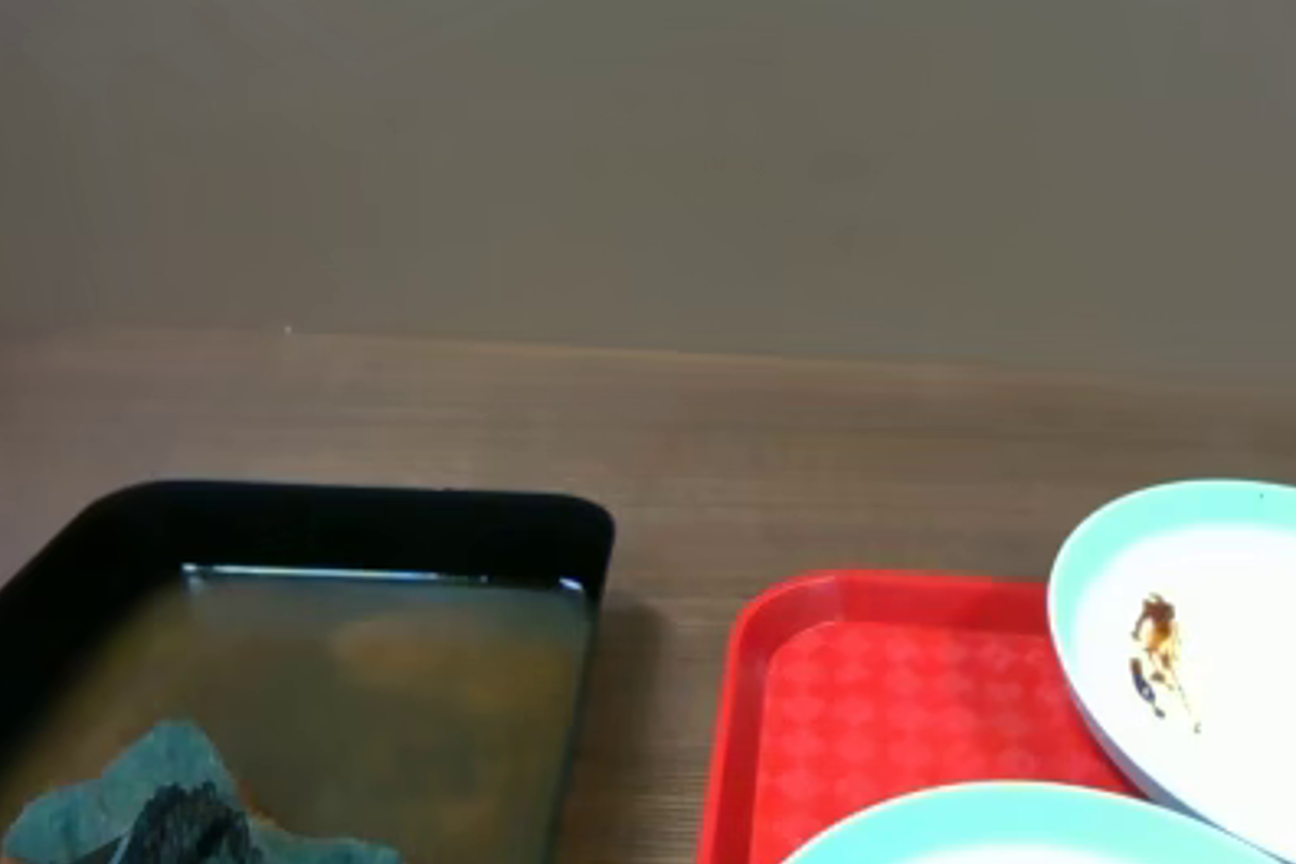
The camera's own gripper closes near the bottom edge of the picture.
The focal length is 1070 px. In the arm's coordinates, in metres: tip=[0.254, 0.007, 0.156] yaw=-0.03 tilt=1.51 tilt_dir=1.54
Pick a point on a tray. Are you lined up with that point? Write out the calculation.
Tray: pixel (878, 705)
Going straight down, the gripper lands: below the picture
Error right in the picture: about 0.042 m
Error up in the picture: about 0.205 m
Picture right, in the arm's axes = (cos(yaw), sin(yaw)) = (cos(-0.03), sin(-0.03)) = (1.000, -0.030)
Picture up, in the arm's axes = (-sin(yaw), cos(yaw)) = (0.030, 1.000)
Move = error right * picture right + error up * picture up = 0.042 * (1.000, -0.030) + 0.205 * (0.030, 1.000) = (0.048, 0.204) m
Goal = tip + move = (0.254, 0.007) + (0.048, 0.204) = (0.302, 0.211) m
Length of the move = sqrt(0.048^2 + 0.204^2) = 0.210 m
Lined up (within 0.02 m)? 0.210 >= 0.02, so no
